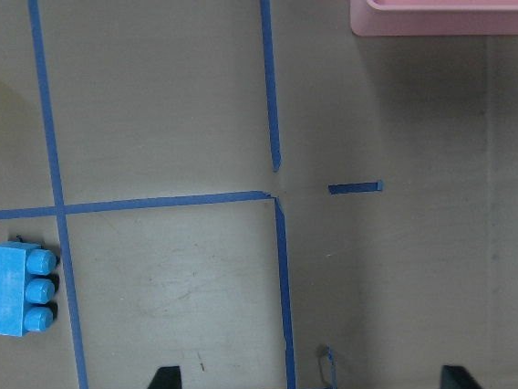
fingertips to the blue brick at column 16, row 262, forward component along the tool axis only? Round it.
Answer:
0.27 m ahead.
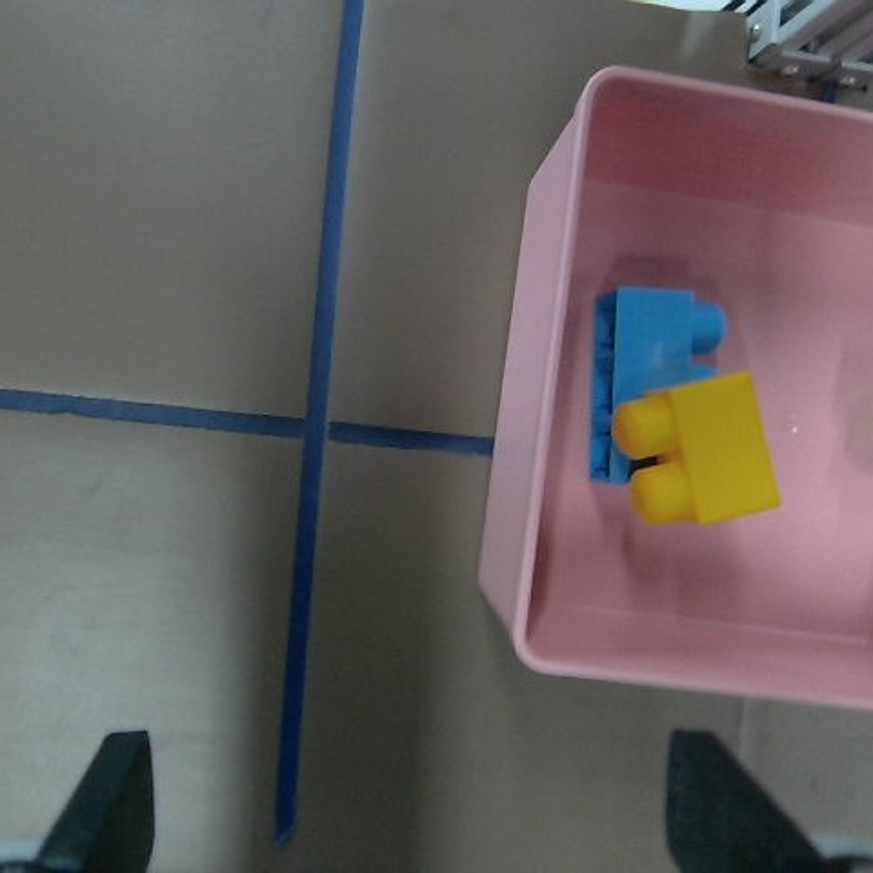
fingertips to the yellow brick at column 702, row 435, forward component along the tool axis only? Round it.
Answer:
0.21 m ahead.
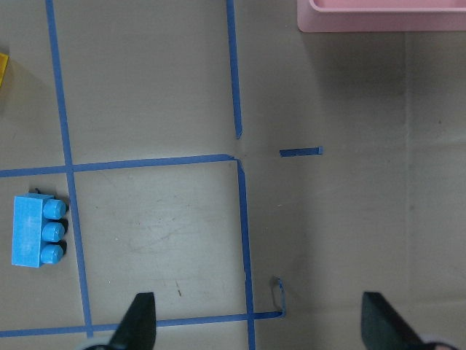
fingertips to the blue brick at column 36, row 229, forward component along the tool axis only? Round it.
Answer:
0.28 m ahead.
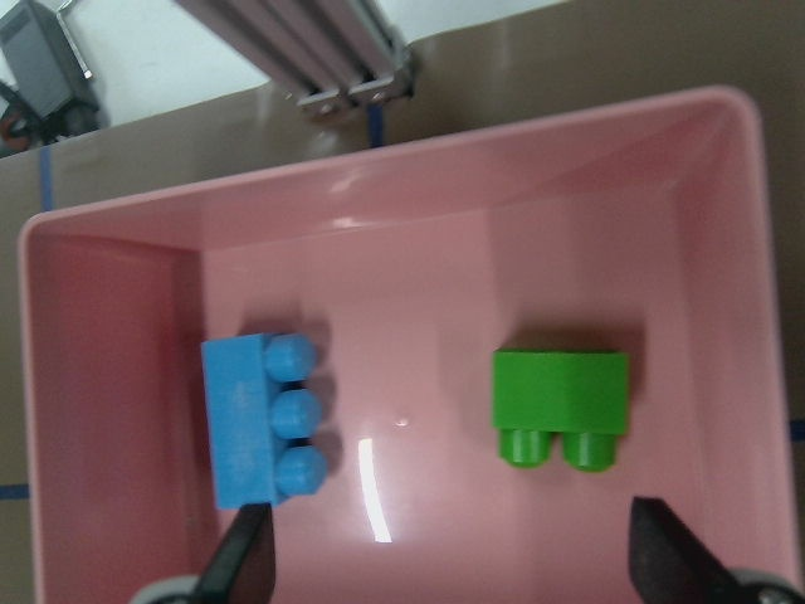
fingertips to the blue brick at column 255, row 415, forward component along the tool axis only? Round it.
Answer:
0.16 m ahead.
